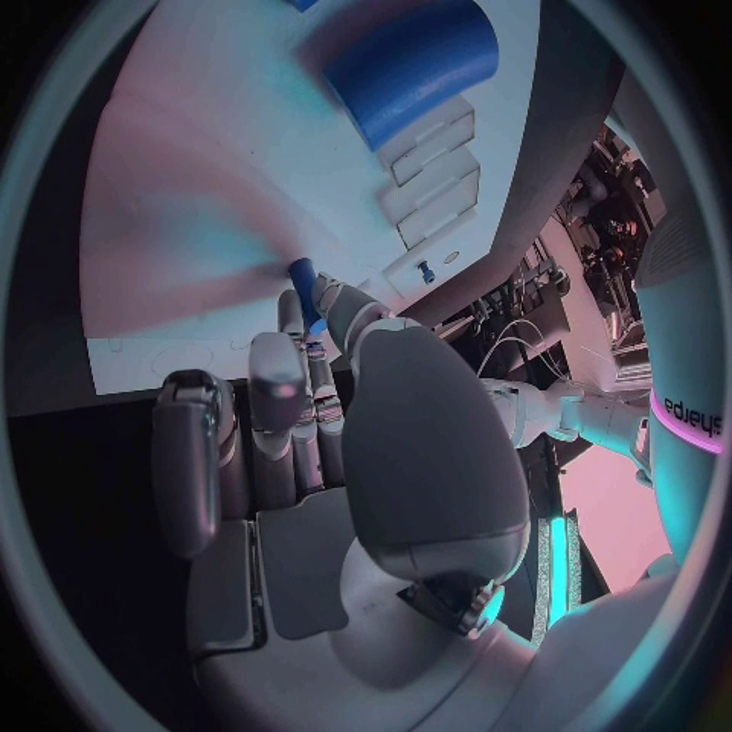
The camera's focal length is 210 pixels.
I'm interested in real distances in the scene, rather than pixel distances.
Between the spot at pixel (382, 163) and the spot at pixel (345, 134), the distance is 3 cm.
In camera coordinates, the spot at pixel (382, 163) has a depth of 10 cm.
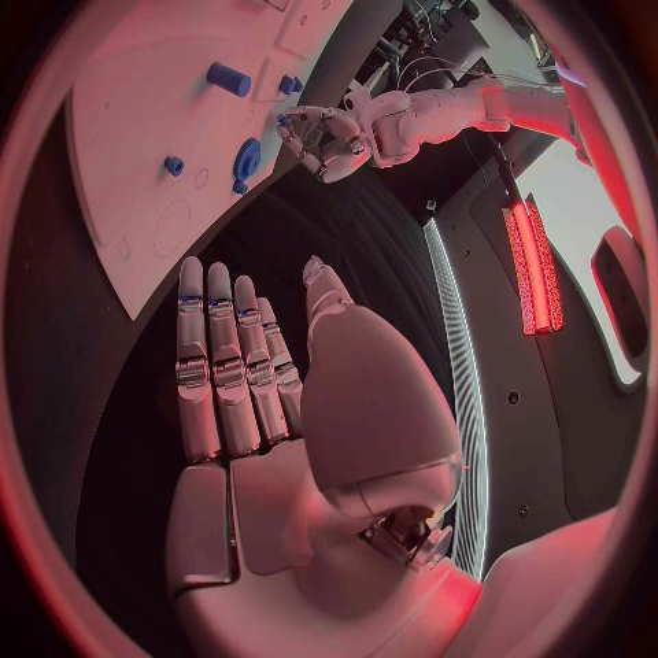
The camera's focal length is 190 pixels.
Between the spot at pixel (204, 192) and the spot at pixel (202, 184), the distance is 2 cm.
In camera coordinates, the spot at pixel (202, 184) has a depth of 21 cm.
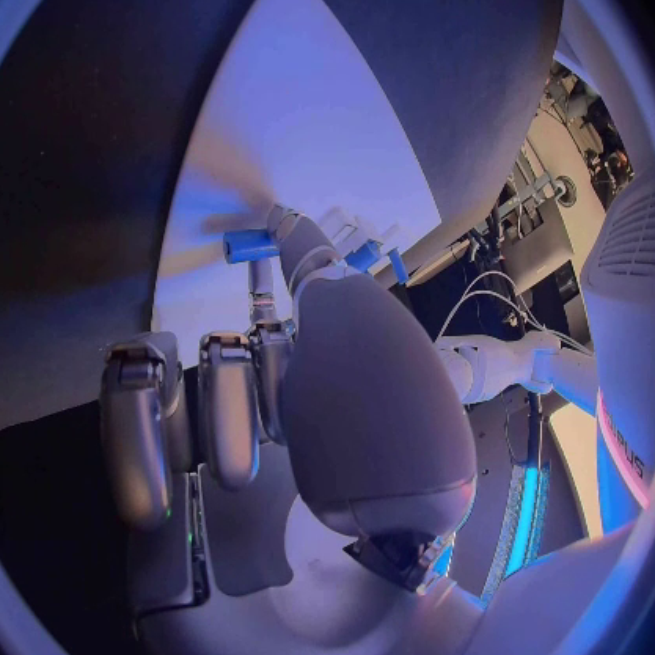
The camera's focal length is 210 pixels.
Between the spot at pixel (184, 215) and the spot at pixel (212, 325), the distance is 14 cm.
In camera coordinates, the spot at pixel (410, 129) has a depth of 11 cm.
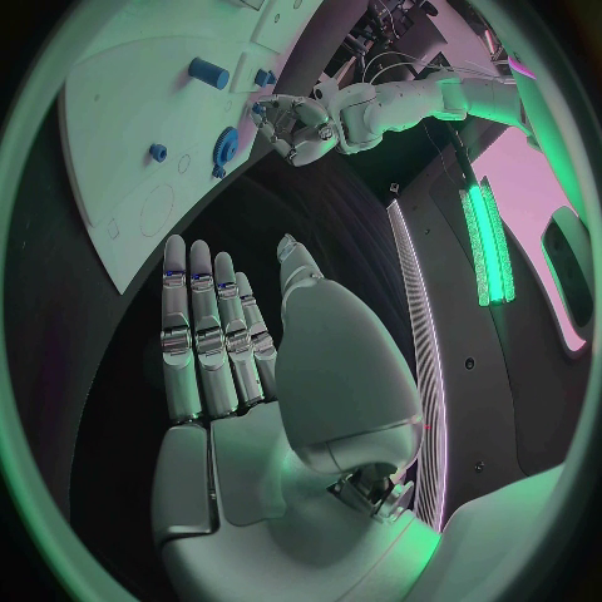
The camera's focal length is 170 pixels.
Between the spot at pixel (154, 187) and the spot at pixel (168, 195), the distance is 4 cm.
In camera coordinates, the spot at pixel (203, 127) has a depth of 19 cm.
